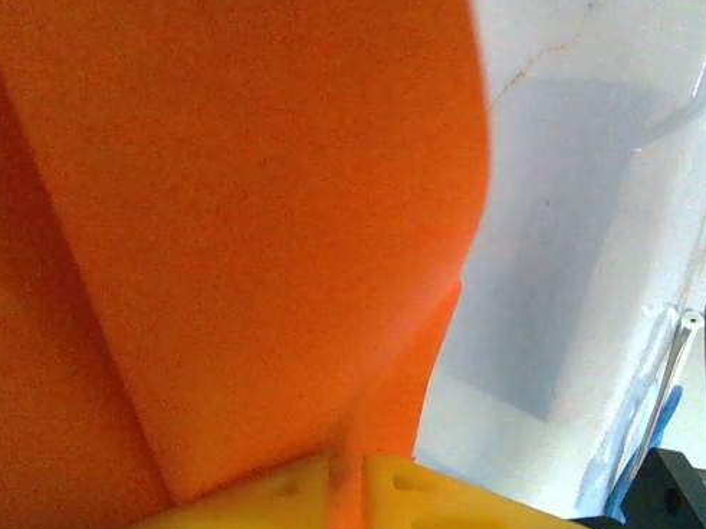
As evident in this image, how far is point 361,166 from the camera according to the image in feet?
0.257

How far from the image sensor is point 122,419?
2.34 inches

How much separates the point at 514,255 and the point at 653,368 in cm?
33.0

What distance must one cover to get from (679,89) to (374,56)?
18.4 centimetres

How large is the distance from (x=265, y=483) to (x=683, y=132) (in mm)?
238

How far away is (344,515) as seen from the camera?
0.101 meters

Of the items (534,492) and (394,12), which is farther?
(534,492)

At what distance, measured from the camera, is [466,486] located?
3.04 inches

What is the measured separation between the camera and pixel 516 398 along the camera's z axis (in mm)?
176

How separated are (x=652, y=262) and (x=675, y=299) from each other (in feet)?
0.416

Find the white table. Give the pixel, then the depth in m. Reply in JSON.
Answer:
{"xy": [590, 245], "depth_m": 0.185}

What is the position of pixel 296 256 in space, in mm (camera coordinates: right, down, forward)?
(-7, -1, 73)

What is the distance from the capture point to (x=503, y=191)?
0.396 ft

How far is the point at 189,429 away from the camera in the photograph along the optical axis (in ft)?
0.221

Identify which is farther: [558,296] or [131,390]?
[558,296]

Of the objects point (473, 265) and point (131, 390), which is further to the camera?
point (473, 265)

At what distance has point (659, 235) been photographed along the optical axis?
0.268 metres

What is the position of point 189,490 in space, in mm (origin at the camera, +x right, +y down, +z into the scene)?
(-21, 29, 70)
